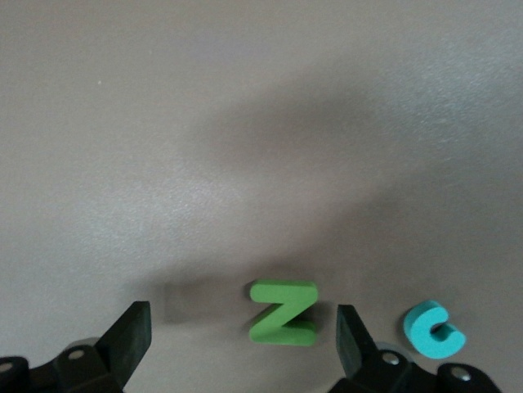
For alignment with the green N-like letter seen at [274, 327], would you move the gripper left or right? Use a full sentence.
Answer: The side of the gripper that the green N-like letter seen at [274, 327] is on is the right.
